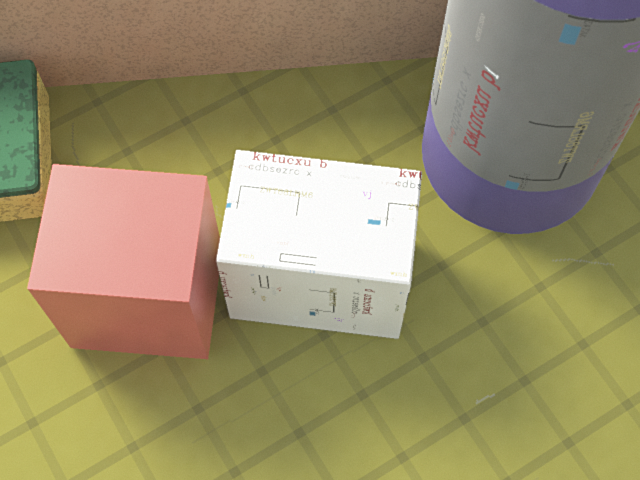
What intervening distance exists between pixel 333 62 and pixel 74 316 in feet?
0.54

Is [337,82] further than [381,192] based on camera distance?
Yes

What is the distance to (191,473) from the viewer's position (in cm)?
39.3

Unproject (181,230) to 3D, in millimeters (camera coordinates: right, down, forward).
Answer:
(-47, -3, 359)

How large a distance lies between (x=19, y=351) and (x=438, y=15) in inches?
8.51

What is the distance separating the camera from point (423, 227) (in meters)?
0.43

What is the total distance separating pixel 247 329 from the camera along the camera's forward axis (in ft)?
1.36

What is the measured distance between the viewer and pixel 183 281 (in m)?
0.35

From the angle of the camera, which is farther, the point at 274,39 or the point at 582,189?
the point at 274,39

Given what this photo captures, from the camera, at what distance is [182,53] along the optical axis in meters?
0.44

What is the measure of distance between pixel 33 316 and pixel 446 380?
16.4cm

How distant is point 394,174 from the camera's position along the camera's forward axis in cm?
37.3

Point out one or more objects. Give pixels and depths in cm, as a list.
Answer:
- box (319,243): 36.2 cm

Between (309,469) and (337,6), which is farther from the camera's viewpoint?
(337,6)

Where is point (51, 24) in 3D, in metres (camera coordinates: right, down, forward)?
(-0.106, -0.085, 0.417)

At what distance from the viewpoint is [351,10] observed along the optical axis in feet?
1.40

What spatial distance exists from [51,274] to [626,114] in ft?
0.66

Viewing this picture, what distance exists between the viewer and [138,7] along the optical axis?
0.41 meters
